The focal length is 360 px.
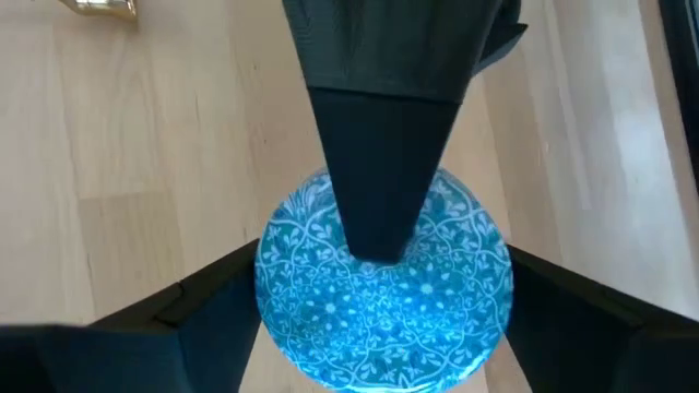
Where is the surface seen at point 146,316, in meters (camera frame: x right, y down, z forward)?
(-0.035, 0.021, 0.061)

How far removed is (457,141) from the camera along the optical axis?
0.892 ft

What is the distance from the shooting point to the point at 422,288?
0.253 feet

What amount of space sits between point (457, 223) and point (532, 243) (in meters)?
0.249

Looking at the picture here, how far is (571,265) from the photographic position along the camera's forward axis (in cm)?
29.9

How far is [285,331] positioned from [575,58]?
1.188 feet

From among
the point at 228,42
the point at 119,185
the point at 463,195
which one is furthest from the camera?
the point at 228,42

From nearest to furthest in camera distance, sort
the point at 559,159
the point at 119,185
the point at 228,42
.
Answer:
1. the point at 119,185
2. the point at 228,42
3. the point at 559,159

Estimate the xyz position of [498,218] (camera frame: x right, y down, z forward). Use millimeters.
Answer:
(118, 19, 278)

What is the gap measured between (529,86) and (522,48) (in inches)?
1.33

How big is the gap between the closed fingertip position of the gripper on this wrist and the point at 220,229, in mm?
134

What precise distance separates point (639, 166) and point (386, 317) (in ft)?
1.242

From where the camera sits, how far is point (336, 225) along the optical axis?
0.260ft

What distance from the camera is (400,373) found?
8.2 centimetres

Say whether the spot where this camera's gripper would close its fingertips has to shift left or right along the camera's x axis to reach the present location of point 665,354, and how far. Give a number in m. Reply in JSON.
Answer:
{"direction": "right", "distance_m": 0.037}

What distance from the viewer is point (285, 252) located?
0.082 metres

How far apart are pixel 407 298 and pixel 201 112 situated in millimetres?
185

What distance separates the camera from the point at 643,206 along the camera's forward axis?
13.19 inches

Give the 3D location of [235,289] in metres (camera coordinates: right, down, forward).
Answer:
(-0.025, 0.021, 0.078)

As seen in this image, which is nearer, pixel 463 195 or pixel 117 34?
pixel 463 195

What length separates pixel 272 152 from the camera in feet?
0.741

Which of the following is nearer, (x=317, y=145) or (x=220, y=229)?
(x=220, y=229)

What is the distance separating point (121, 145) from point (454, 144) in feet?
0.726

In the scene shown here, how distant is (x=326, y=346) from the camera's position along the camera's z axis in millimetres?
81

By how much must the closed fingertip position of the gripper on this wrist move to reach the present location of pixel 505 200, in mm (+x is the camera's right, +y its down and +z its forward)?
(115, -14, 173)

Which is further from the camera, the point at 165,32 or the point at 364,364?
the point at 165,32

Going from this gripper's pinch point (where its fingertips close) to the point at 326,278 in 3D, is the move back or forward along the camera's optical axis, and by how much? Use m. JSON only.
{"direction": "back", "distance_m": 0.030}
